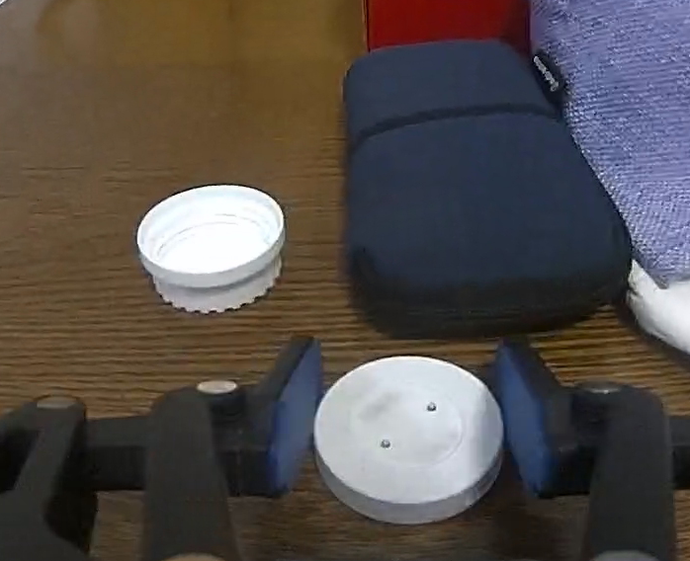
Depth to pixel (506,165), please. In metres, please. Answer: 0.197 m
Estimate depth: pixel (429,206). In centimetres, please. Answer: 18.8 cm
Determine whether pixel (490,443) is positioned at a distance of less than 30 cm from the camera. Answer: yep
